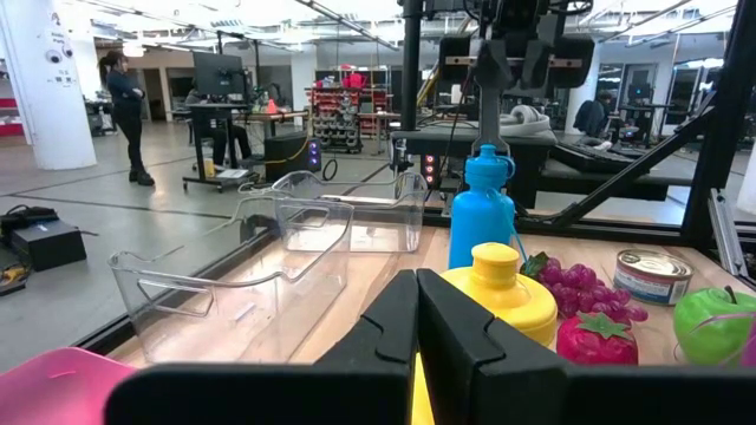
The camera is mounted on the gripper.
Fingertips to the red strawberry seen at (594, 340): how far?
It's 27.7 cm.

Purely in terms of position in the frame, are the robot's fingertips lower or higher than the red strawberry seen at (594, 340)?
In the frame, the robot's fingertips appear higher than the red strawberry seen at (594, 340).

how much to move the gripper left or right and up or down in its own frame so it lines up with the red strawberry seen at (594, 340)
You'd move 16.6 cm right and 14.9 cm down.

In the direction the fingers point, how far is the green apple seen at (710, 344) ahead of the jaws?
18.8 cm in the pointing direction.

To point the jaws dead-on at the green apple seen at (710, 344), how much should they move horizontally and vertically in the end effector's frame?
Move the gripper 28.8 cm right and 17.1 cm down.

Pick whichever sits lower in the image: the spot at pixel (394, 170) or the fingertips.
The fingertips are lower in the image.

